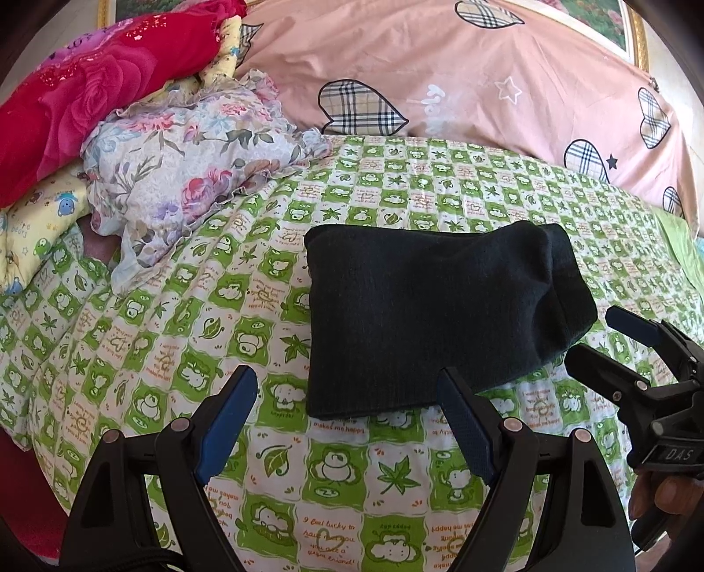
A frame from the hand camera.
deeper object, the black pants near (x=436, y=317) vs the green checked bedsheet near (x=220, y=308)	The green checked bedsheet
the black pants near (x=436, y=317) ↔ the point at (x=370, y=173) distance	314mm
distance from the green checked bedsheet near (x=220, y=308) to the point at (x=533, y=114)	655mm
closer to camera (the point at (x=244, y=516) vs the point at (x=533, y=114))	The point at (x=244, y=516)
